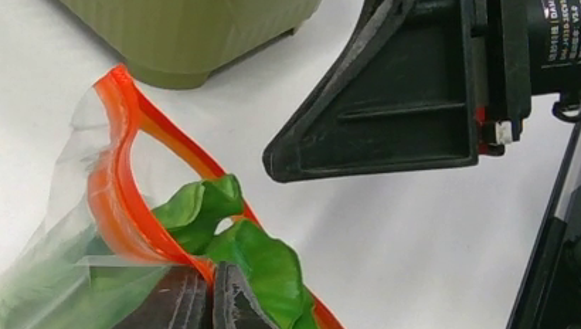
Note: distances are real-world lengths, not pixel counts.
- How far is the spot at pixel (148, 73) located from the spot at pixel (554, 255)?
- roughly 37.8 centimeters
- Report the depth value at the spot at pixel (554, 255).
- I'd say 53.8 centimeters.
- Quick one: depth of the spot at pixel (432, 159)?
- Somewhere near 25.7 centimeters.
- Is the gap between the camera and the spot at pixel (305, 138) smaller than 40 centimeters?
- Yes
